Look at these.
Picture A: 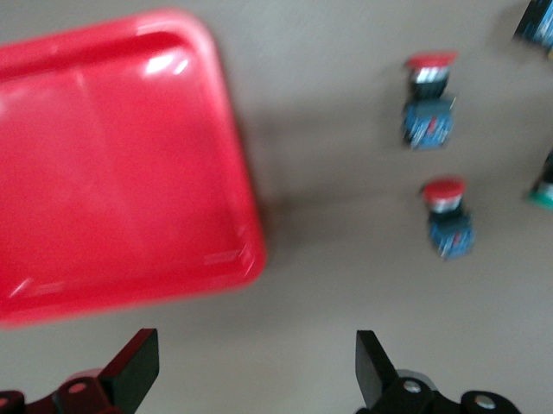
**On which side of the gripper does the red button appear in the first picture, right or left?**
right

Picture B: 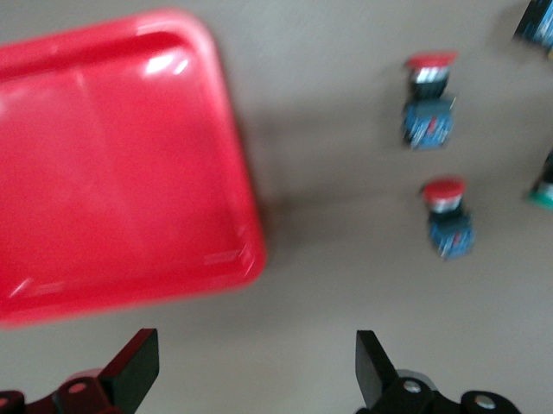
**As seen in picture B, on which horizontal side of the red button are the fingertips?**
left

